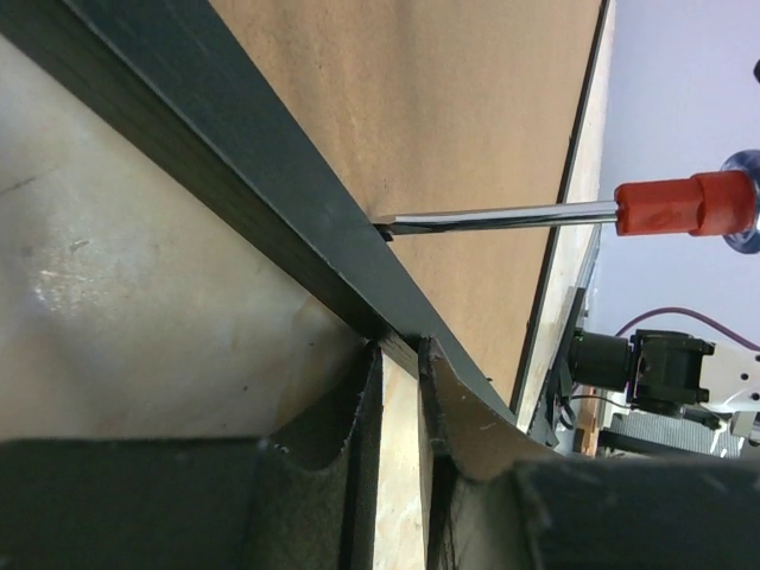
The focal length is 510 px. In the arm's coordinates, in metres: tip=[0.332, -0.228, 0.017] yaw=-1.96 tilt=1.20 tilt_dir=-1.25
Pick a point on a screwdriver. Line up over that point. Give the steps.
Screwdriver: at (707, 206)
Where the gripper would land: (398, 351)
Gap right in the image: about 0.000 m
Gap up in the image: about 0.044 m
Image right, in the arm's axes = (cos(yaw), sin(yaw)) = (cos(-1.96), sin(-1.96)) = (-0.379, -0.925)
Image up, in the arm's axes = (-sin(yaw), cos(yaw)) = (0.925, -0.379)
Move = gap right * image right + gap up * image up = 0.000 * (-0.379, -0.925) + 0.044 * (0.925, -0.379) = (0.041, -0.017) m
Target = tip + move = (0.332, -0.228) + (0.041, -0.017) = (0.373, -0.245) m
Distance to move = sqrt(0.041^2 + (-0.017)^2) = 0.044 m
Lined up to begin with (within 0.02 m)? 0.044 >= 0.02, so no
